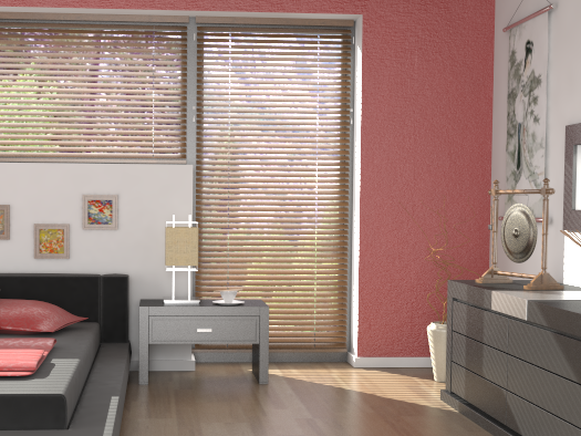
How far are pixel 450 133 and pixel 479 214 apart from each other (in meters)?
0.52

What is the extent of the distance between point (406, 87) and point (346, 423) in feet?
7.67

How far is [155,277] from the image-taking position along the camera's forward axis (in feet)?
18.5

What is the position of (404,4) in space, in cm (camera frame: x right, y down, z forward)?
(67, -126, 592)

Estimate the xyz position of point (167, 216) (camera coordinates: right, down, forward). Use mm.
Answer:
(-711, -9, 5650)

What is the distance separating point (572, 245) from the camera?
4854 mm

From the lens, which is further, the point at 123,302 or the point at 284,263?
the point at 284,263

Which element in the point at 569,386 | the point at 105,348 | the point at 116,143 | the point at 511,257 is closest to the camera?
the point at 569,386

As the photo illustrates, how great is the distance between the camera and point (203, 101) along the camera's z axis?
19.7 feet

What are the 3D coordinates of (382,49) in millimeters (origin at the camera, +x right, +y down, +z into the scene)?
(540, -998, 5912)

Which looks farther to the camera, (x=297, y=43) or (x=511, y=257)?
(x=297, y=43)

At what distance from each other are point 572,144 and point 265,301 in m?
2.10

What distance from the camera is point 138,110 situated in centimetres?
589

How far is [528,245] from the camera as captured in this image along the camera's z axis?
14.9 feet

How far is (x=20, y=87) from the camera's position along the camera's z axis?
5812 mm

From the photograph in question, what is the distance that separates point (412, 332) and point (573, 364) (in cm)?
251

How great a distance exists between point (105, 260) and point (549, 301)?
2.70 m

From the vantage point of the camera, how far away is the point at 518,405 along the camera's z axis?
3980 mm

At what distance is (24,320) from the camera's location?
481cm

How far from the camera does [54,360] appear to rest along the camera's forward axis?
13.3 feet

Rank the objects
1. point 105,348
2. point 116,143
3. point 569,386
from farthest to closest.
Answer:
1. point 116,143
2. point 105,348
3. point 569,386

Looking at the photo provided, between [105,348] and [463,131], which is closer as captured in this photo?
[105,348]

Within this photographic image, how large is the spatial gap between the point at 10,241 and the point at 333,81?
2186mm
